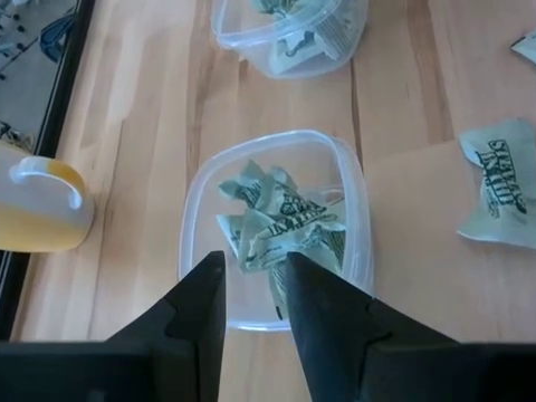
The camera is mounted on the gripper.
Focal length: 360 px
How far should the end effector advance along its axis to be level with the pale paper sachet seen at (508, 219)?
about 1.4 in
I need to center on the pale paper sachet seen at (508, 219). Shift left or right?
right
